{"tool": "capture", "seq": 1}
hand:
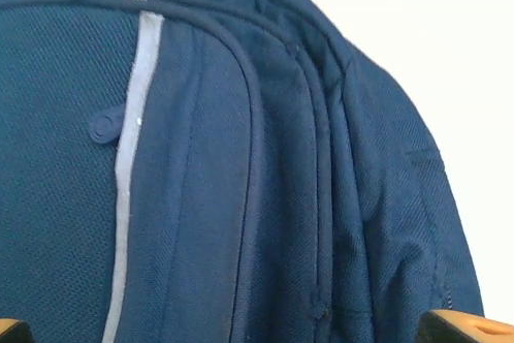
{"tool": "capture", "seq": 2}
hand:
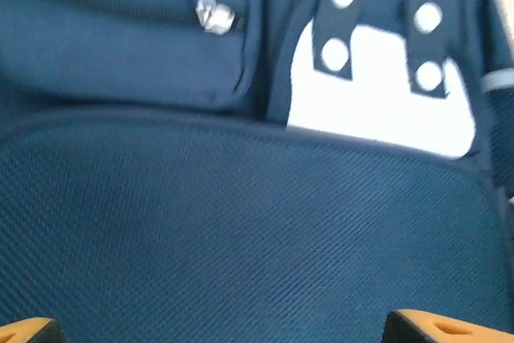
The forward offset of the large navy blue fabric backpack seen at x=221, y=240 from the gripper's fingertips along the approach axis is 6.3 cm.
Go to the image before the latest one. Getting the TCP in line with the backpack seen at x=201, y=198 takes 0.9 cm to the left and 0.2 cm up.
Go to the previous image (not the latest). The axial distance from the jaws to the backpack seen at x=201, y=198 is 6.4 cm.
